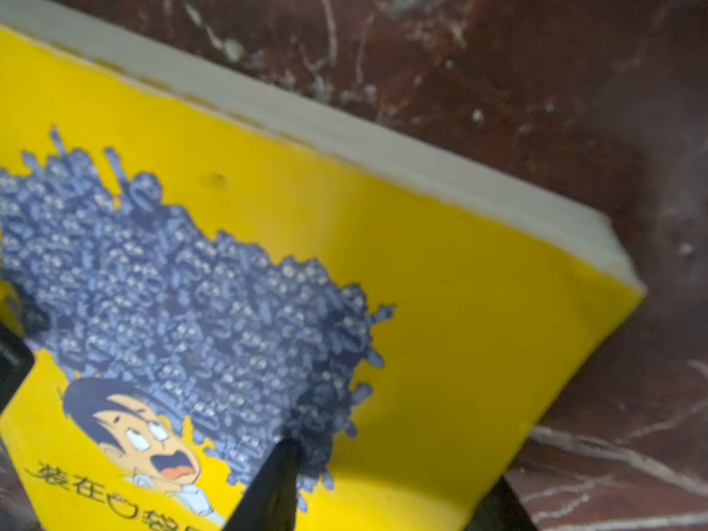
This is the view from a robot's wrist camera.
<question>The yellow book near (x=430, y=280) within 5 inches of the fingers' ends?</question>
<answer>Yes</answer>
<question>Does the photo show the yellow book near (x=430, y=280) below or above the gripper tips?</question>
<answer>Above</answer>
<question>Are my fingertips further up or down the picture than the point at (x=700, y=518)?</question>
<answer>Up</answer>
